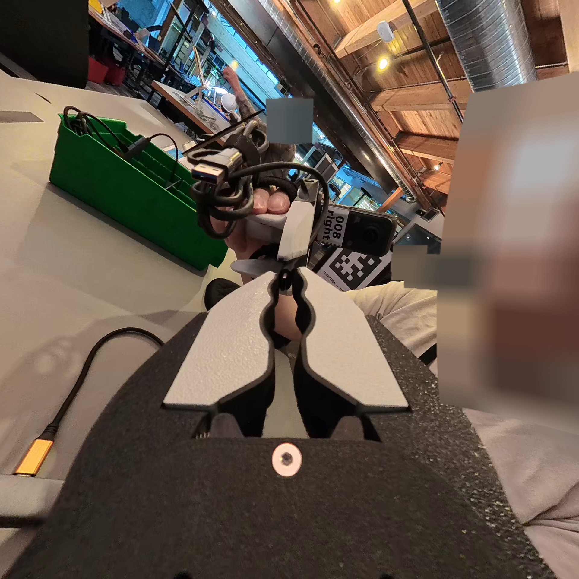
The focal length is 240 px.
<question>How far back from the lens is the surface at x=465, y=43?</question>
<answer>Looks like 1989 mm.</answer>
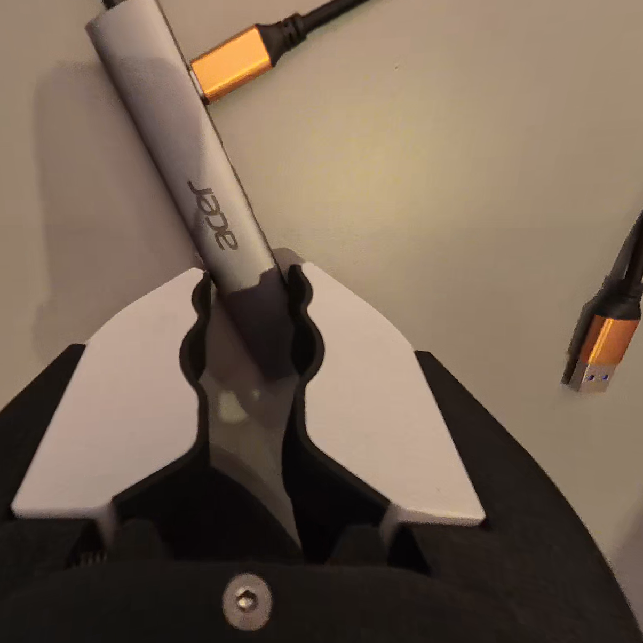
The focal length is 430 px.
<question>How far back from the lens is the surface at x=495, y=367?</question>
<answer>Looks like 171 mm.</answer>
